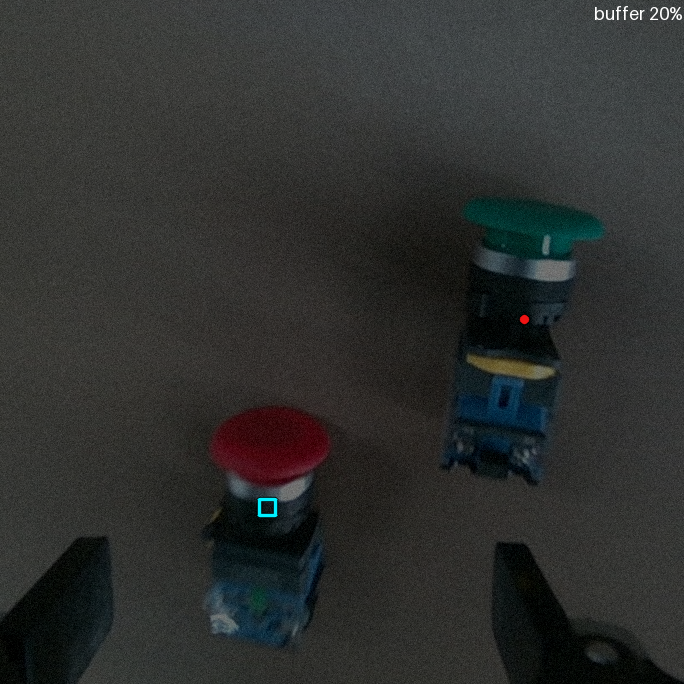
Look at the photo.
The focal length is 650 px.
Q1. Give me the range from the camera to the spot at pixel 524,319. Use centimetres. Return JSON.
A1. {"value_cm": 17.9}

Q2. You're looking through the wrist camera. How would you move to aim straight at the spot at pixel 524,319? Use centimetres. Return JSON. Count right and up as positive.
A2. {"right_cm": 5.9, "up_cm": 5.8}

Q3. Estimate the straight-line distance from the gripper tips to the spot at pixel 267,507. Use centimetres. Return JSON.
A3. {"value_cm": 4.8}

